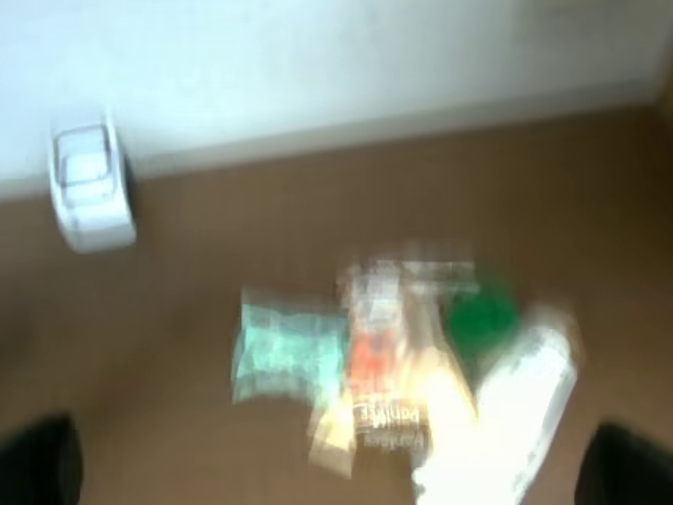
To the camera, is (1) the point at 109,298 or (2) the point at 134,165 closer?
(1) the point at 109,298

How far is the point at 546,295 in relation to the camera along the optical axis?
1.823ft

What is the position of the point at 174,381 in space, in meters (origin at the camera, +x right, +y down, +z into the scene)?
(-0.169, 0.135, 0.523)

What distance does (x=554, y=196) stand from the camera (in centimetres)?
64.5

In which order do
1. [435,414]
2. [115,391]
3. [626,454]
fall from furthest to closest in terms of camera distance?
[115,391]
[435,414]
[626,454]

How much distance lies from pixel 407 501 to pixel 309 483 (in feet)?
0.283

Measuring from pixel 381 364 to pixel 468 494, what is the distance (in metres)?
0.130

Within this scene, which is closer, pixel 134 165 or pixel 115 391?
pixel 115 391

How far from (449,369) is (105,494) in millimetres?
336

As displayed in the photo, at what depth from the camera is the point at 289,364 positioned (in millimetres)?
486

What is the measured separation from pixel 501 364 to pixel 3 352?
53.6cm

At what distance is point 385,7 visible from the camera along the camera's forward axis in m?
0.640

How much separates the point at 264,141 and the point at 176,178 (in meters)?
0.138

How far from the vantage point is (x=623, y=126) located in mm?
717

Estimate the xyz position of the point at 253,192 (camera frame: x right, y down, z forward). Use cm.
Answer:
(-11.3, -8.2, 68.8)

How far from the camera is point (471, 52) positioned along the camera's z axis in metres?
0.705

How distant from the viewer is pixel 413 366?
1.541 ft

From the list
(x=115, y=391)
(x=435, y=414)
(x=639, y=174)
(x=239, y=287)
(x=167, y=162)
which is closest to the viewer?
(x=435, y=414)

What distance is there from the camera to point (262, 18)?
628mm

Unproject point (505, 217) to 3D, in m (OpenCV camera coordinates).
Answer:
(0.206, -0.043, 0.628)

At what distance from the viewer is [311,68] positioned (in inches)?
27.16

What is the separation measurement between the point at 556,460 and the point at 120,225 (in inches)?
22.50

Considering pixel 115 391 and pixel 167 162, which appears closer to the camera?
pixel 115 391
